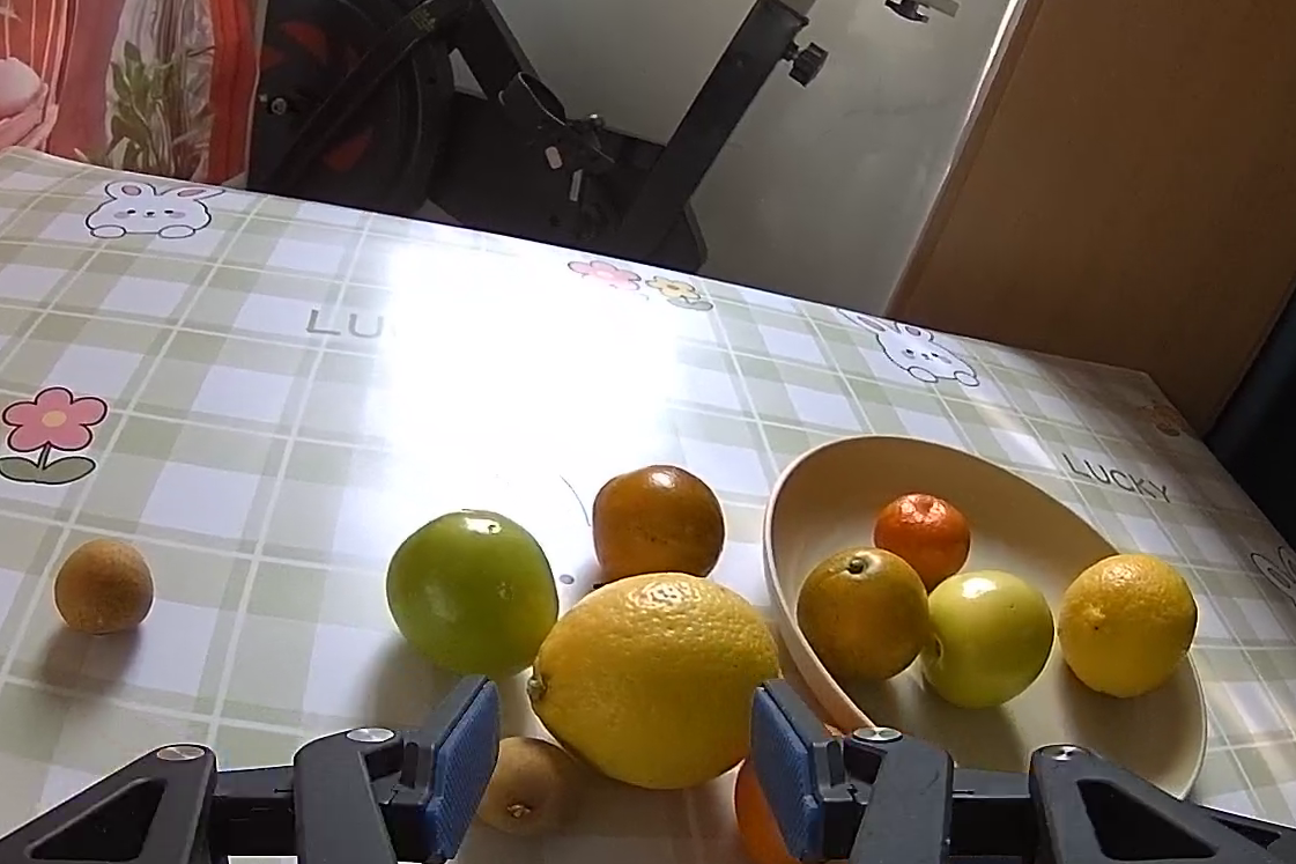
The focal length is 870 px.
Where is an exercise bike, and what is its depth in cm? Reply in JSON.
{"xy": [364, 120], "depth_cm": 110.4}
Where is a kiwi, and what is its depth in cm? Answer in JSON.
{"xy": [532, 794], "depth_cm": 19.3}
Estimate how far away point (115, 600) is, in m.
0.201
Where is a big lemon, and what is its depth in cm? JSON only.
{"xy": [648, 673], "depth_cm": 19.9}
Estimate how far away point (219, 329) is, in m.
0.334
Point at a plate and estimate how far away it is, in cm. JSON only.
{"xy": [827, 501], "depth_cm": 33.0}
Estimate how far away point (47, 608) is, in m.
0.209
